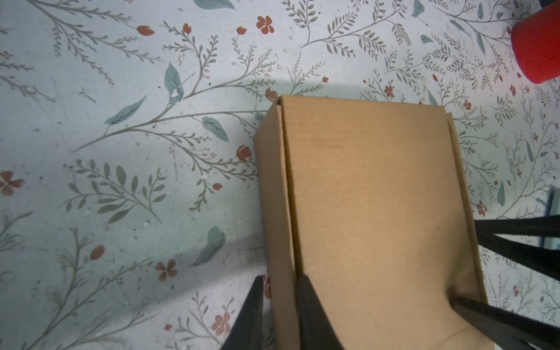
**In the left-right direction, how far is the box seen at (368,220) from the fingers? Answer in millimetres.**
Around 53 millimetres to the right.

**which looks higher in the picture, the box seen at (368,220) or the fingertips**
The box seen at (368,220) is higher in the picture.

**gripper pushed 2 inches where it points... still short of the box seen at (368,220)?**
No.

